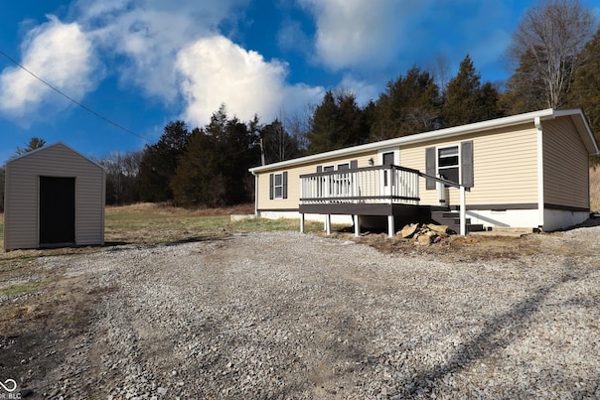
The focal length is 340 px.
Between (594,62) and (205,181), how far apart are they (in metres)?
26.5

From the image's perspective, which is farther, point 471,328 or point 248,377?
point 471,328

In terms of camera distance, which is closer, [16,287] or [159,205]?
[16,287]

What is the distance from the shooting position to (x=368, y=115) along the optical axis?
29336 millimetres

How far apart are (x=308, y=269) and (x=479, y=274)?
98.7 inches

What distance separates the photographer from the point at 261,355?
268cm

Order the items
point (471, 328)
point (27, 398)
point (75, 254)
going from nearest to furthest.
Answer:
point (27, 398) → point (471, 328) → point (75, 254)

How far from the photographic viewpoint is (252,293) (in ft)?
14.2

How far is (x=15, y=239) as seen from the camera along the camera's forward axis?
8.23 meters

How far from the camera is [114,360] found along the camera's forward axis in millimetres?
2636

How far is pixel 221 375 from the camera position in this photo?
241cm

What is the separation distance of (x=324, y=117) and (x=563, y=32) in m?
15.9

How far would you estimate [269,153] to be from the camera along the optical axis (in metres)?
32.4

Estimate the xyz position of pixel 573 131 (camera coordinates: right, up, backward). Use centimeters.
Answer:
(865, 217, -1092)

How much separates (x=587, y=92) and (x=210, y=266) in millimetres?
22093

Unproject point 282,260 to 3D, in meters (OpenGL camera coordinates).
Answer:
(-0.33, -1.13, -6.35)

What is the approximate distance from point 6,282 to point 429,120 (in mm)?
23889

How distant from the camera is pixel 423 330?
122 inches

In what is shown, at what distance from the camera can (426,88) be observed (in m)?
26.6

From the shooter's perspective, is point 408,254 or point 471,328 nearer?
point 471,328

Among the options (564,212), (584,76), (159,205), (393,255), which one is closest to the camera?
(393,255)

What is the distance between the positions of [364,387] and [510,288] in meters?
2.96

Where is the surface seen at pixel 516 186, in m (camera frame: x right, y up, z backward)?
(5.50, 0.36, -8.79)
